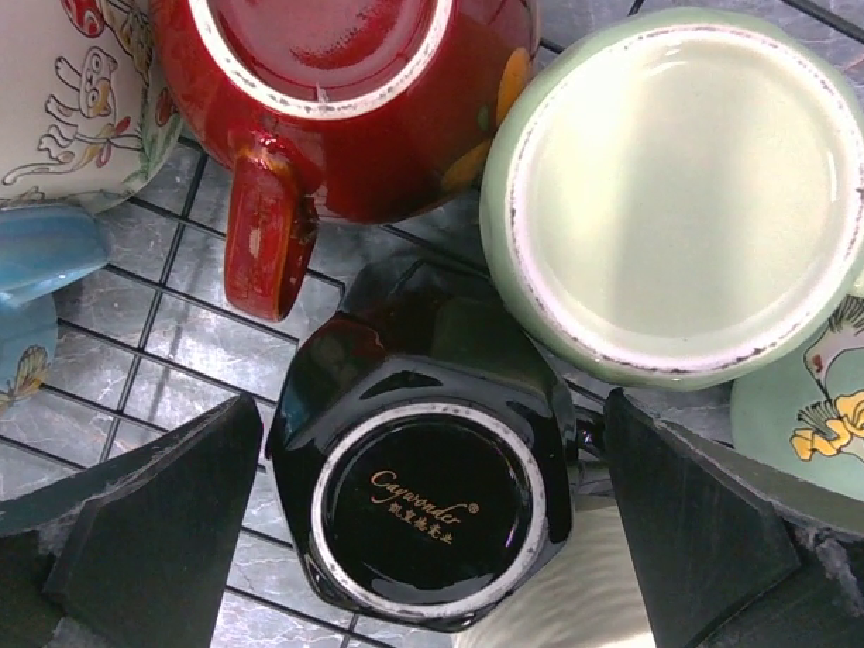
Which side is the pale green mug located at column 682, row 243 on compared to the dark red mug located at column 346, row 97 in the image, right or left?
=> Right
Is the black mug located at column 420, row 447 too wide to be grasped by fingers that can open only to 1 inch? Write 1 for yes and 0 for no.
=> 1
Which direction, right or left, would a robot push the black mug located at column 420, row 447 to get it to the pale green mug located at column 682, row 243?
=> Right
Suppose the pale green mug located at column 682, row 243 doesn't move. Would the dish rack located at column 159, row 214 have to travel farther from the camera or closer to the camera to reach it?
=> Closer
